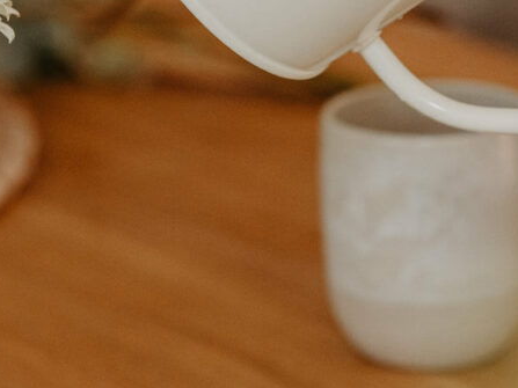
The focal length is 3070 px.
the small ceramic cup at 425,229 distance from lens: 126.3 cm
